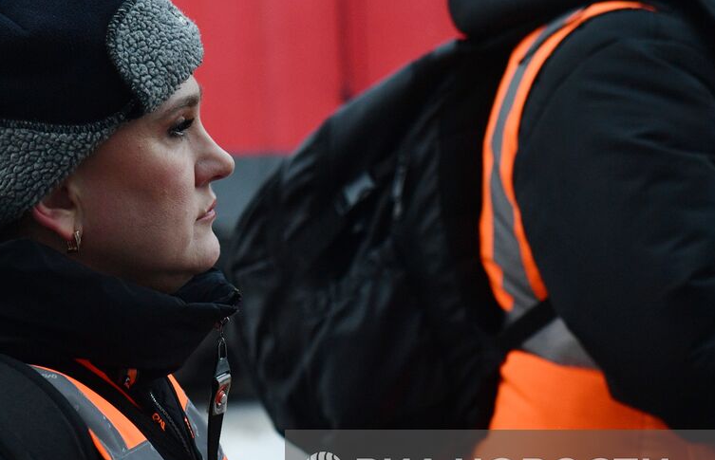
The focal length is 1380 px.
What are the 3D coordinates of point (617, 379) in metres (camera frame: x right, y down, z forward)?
(0.32, 0.19, 1.74)

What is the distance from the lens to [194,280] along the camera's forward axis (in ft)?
4.73

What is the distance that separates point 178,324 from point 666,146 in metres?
0.69

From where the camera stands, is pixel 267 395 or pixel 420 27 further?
pixel 420 27

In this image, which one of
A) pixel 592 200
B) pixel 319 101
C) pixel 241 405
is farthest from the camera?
pixel 241 405

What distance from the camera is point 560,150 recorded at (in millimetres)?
1763

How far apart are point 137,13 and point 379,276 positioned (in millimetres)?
830

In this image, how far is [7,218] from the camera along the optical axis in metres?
1.29

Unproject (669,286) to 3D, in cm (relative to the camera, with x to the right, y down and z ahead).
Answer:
(37, 7, 167)

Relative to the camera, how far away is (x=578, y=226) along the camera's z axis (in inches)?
68.1

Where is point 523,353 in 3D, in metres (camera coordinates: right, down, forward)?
(0.23, 0.17, 1.90)

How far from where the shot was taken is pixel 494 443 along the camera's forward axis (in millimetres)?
1957

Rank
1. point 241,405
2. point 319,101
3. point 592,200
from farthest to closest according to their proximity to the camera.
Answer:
point 241,405, point 319,101, point 592,200

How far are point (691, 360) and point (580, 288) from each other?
0.51ft

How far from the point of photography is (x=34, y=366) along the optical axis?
123 centimetres

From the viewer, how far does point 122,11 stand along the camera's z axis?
1.30 metres

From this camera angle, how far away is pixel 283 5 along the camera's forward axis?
5470 mm

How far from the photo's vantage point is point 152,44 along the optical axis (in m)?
1.31

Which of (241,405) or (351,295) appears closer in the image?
(351,295)

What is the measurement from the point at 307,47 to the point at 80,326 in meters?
4.31

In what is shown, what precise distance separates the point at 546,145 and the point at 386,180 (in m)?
0.40

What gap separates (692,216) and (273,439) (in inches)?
168

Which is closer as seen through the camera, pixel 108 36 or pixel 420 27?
pixel 108 36
